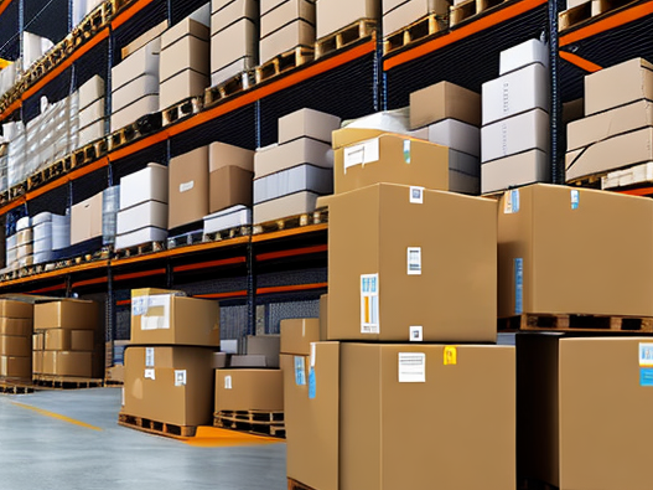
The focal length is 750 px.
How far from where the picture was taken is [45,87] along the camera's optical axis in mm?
12649

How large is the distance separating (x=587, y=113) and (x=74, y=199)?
974 cm

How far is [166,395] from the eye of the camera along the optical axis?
5435 millimetres

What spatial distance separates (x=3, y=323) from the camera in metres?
10.3

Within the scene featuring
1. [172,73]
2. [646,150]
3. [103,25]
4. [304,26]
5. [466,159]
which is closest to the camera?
[646,150]

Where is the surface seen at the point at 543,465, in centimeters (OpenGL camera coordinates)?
(93, -94, -314)

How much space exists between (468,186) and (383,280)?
256 cm

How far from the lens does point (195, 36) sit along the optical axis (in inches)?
300

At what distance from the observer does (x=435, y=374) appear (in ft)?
9.20

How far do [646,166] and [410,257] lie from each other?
1.85 meters

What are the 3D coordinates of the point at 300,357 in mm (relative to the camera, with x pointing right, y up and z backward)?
(-115, -507, -3368)

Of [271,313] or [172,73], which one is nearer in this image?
[172,73]

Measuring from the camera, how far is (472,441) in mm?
2832

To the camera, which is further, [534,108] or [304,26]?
[304,26]

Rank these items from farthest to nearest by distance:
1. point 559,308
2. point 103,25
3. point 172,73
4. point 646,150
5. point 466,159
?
point 103,25 → point 172,73 → point 466,159 → point 646,150 → point 559,308

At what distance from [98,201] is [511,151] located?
6.09m

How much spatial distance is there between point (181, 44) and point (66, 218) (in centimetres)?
423

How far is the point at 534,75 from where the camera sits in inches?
178

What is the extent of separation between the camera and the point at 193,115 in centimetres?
762

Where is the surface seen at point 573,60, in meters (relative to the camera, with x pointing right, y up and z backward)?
(1.68, 1.26, -4.99)

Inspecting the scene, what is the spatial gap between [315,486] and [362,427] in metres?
0.46

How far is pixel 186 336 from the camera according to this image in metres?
5.38

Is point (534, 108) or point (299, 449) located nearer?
point (299, 449)
